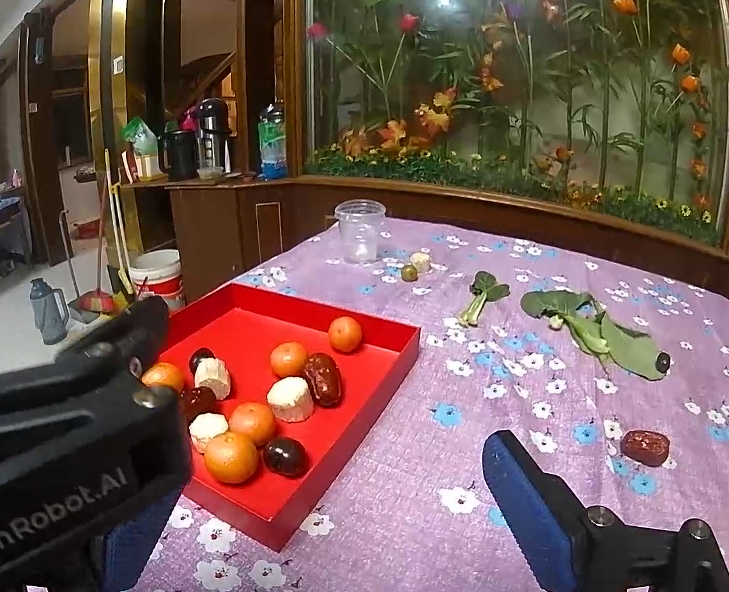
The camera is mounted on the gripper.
Prompt: Distance of the loose red date @ (644, 447) from the lens?
Response: 23.4 cm.

Prompt: Which is at less depth: the green fruit @ (409, 272) or the dark plum @ (662, 361)?
Response: The dark plum.

Prompt: Of the two, the point at (491, 166) and the point at (324, 409), which one is farther back?
Response: The point at (491, 166).

Prompt: What depth would a depth sensor at the camera report for the point at (211, 415)?
Response: 26.0 cm.

Prompt: Find the depth of the point at (258, 342).
Response: 38.8 cm.

Prompt: Out of the point at (39, 288) and the point at (541, 241), which is closer in?
Response: The point at (541, 241).

